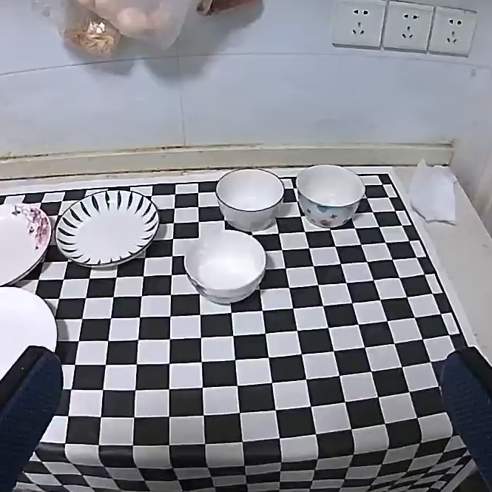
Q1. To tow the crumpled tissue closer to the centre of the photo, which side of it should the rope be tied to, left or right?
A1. Left

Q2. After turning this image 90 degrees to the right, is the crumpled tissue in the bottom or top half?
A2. Bottom

